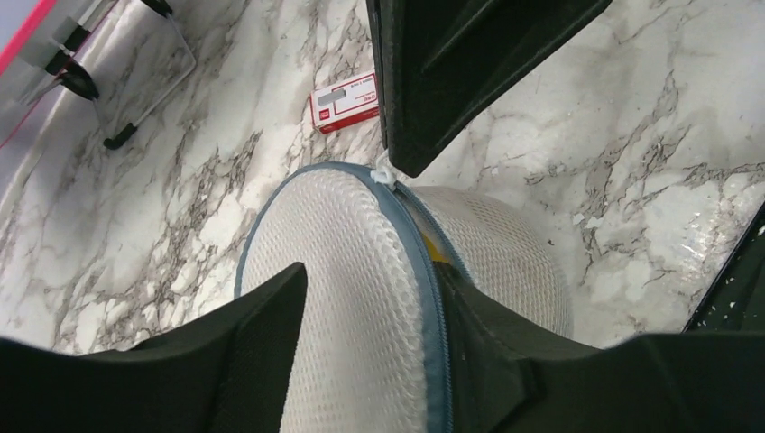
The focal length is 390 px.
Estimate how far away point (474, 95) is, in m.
0.123
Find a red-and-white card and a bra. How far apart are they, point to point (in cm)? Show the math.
Red-and-white card: at (347, 103), depth: about 33.9 cm
Bra: at (437, 258), depth: about 13.3 cm
Offset in the image plane: about 12.6 cm
Depth offset = 33.9 - 13.3 = 20.6 cm
Distance = sqrt(offset in the image plane^2 + depth offset^2) = sqrt(12.6^2 + 20.6^2) = 24.1 cm
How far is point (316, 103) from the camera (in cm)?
35.2
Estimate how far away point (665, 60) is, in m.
0.267
